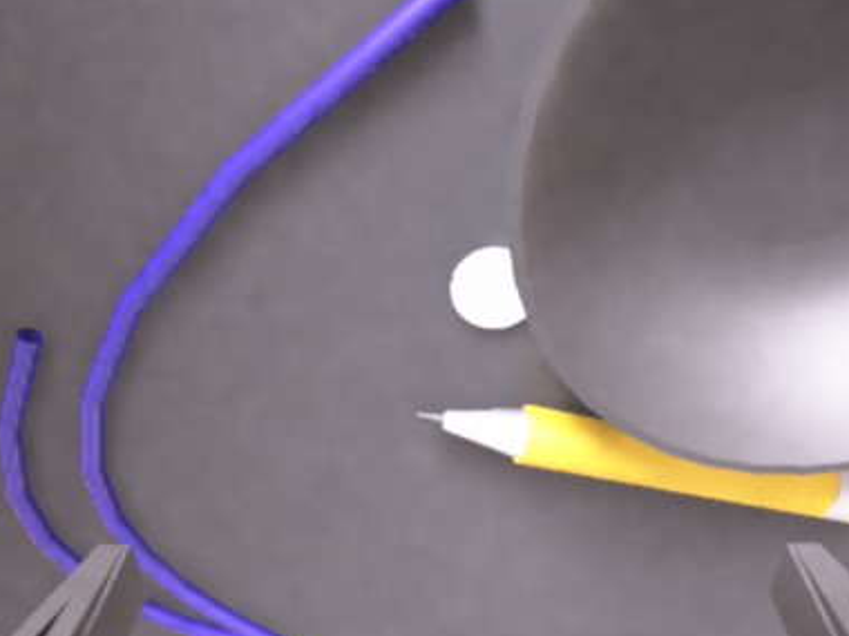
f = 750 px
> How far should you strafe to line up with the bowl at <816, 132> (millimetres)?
84 mm to the right
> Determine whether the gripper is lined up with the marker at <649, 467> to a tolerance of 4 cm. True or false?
false
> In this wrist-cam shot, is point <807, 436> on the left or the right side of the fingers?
right
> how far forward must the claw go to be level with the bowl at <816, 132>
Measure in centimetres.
around 9.9 cm
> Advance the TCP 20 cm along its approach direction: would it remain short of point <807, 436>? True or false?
false
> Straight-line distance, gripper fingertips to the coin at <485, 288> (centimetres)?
around 10.4 cm
